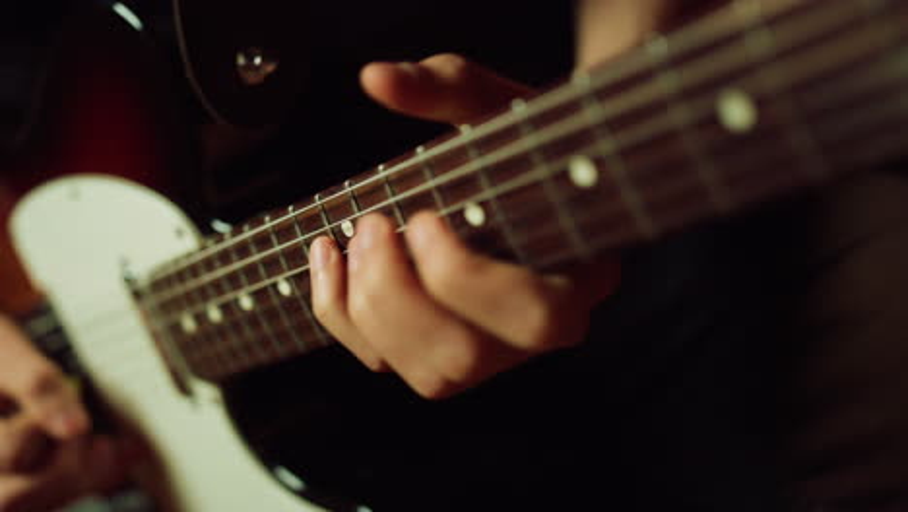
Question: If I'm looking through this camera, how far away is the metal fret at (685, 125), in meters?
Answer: about 0.277 meters

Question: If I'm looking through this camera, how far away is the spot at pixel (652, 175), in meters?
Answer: about 0.286 meters

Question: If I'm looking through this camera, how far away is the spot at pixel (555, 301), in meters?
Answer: about 0.326 meters

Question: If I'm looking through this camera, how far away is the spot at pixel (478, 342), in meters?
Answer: about 0.347 meters

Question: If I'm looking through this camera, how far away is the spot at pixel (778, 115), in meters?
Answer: about 0.261 meters

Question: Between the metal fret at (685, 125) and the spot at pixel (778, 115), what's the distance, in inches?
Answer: about 1.0 inches

